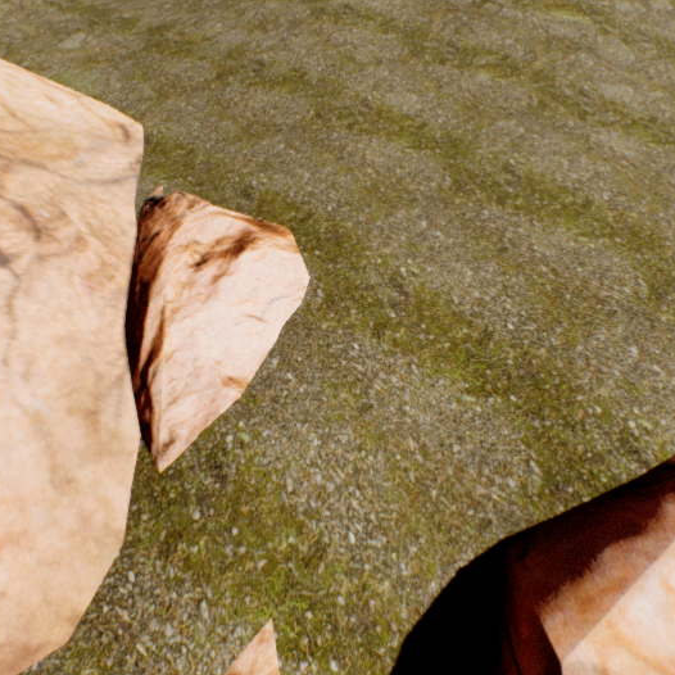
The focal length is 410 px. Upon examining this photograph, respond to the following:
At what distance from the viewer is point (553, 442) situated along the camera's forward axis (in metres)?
4.50

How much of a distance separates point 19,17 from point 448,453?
17131 millimetres

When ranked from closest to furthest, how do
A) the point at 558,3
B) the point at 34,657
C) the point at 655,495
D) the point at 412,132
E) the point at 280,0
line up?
the point at 34,657, the point at 655,495, the point at 412,132, the point at 558,3, the point at 280,0

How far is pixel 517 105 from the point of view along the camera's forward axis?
7716mm

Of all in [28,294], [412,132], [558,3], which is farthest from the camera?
[558,3]

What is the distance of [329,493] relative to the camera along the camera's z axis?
13.3ft

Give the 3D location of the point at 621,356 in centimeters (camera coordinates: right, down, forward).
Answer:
(333, 20, 503)

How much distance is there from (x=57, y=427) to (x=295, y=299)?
292cm

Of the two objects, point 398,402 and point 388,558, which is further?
point 398,402

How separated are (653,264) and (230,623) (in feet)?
21.6

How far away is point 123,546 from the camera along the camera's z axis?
3.71 m

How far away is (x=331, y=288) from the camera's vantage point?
17.4 feet

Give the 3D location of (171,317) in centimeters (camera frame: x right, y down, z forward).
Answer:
(-194, -24, 467)

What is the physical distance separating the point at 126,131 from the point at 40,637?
25.8 ft

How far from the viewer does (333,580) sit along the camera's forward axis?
12.2 ft

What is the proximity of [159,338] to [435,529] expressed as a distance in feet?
11.6

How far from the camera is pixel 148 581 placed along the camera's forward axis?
3.52 metres

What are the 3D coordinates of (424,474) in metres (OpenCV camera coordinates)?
(0.87, 1.37, 4.28)

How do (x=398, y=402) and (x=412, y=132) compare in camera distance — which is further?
(x=412, y=132)

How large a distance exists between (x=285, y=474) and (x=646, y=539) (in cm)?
304

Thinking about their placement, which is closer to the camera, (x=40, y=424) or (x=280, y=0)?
(x=40, y=424)

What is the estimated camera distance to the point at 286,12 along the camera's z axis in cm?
995

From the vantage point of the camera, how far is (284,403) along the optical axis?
442cm
